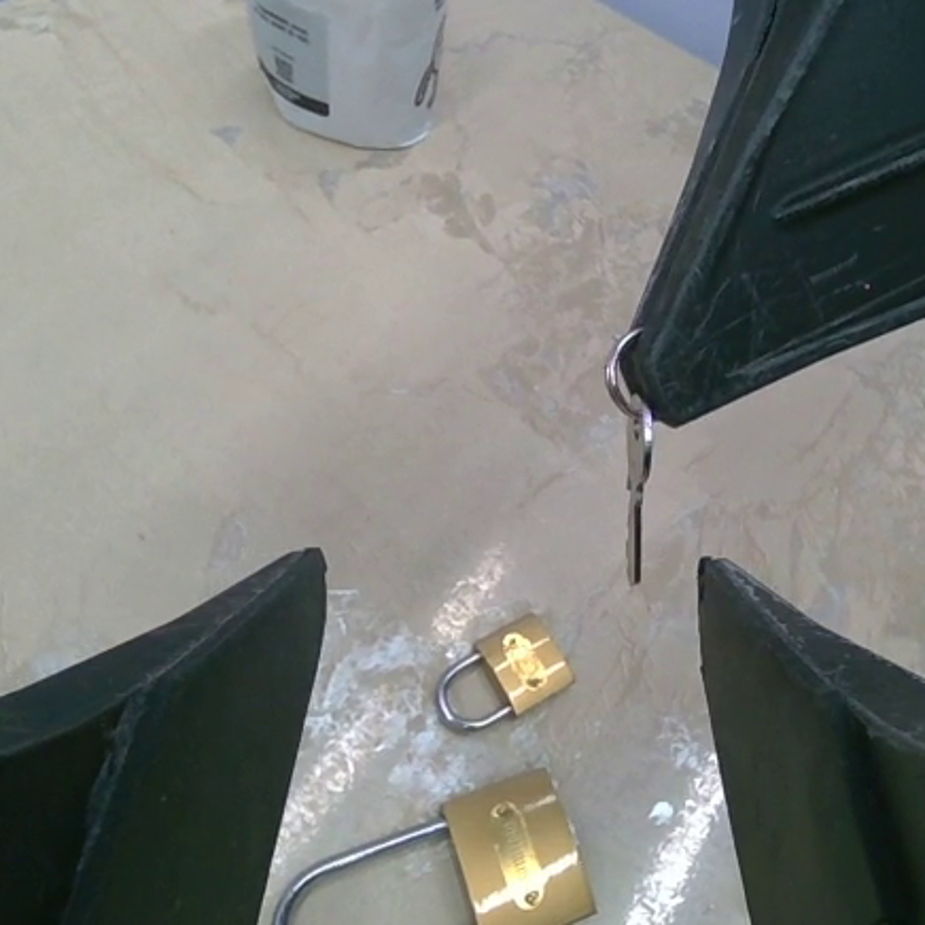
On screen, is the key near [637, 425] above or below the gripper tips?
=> Above.
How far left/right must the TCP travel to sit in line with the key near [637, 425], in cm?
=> Right 2.2 cm.
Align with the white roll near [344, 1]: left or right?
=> Left.
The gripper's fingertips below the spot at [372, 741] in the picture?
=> No.
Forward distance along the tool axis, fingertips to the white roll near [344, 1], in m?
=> 0.388 m.
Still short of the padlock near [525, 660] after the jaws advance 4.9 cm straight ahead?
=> Yes.
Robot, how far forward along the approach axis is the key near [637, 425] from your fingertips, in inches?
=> 0.5 in.
